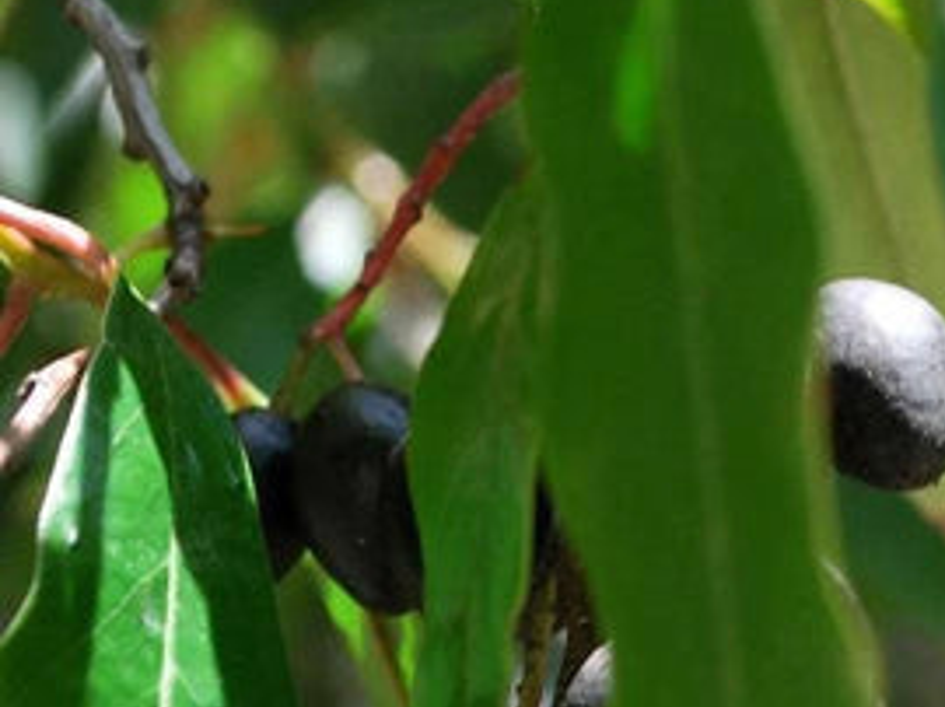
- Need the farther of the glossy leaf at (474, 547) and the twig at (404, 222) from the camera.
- the twig
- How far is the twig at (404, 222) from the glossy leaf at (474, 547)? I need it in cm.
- roughly 5.2 cm
